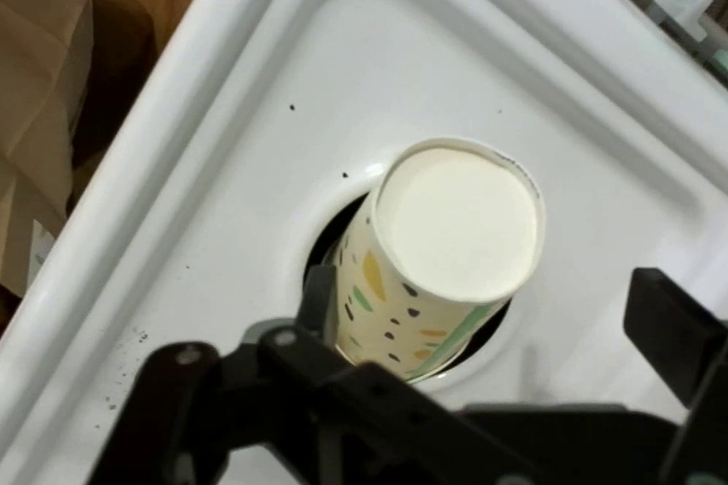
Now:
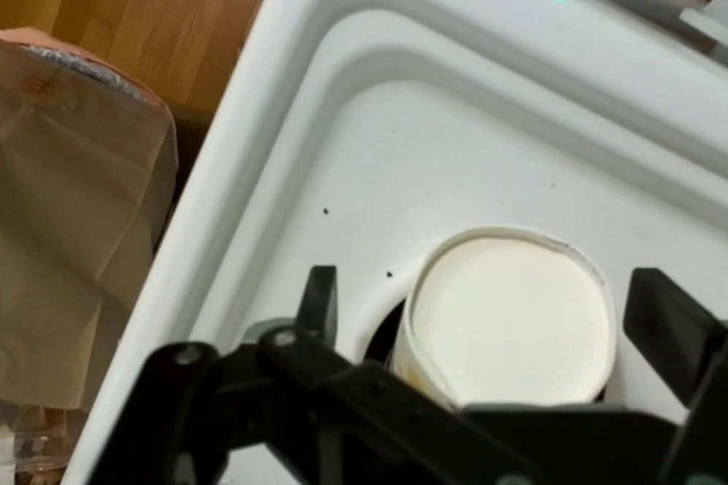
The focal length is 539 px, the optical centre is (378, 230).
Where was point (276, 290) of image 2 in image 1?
[235, 178]
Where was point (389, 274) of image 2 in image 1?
[344, 174]
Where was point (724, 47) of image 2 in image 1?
[657, 7]
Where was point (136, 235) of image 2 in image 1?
[51, 114]
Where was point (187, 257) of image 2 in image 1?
[155, 133]
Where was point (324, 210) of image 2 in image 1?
[291, 106]
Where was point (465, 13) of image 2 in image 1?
out of view
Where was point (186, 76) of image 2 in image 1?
out of view
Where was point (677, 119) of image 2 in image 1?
[614, 65]
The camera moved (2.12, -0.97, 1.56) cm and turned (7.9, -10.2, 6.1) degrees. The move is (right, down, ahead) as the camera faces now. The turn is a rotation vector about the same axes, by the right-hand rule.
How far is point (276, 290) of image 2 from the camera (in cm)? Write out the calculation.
In image 1: (235, 178)
Lens distortion: small
Without the rotation = (235, 178) rotated by (-7.9, 10.2, -6.1) degrees = (334, 263)
Disparity in x = 334 - 276 = 58 px
Pixels from centre = 334 - 378 = -44 px
Depth = (focal length * move right - pixels from centre * move ahead) / disparity = (539 * 2.12 - (-44) * 1.56) / 58 = (1142.68 - (-68.64)) / 58 = 1211.32 / 58 = 20.9 cm
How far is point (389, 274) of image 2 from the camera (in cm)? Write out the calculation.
In image 1: (344, 174)
Lens distortion: small
Without the rotation = (344, 174) rotated by (-7.9, 10.2, -6.1) degrees = (438, 247)
Disparity in x = 438 - 389 = 49 px
Pixels from centre = 438 - 378 = 60 px
Depth = (focal length * move right - pixels from centre * move ahead) / disparity = (539 * 2.12 - 60 * 1.56) / 49 = (1142.68 - 93.6) / 49 = 1049.08 / 49 = 21.4 cm
